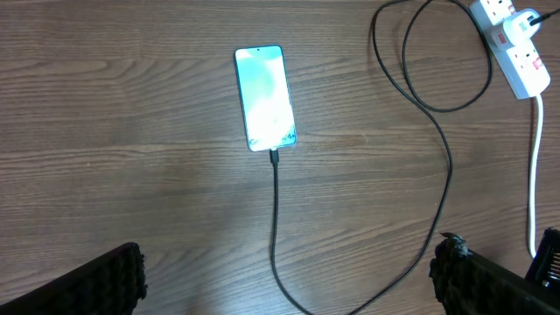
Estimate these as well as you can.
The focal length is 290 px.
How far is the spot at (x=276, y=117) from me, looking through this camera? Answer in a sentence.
It's roughly 0.442 meters from the lens.
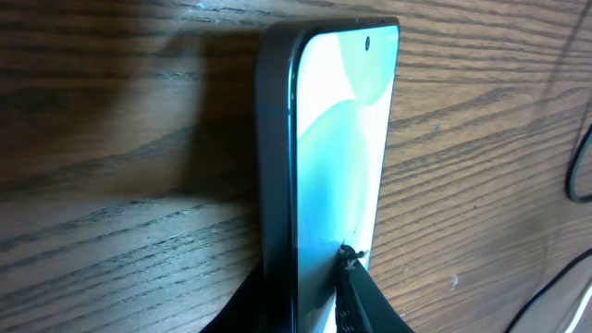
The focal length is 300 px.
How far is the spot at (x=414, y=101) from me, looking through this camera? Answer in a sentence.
It's roughly 0.127 meters from the lens.
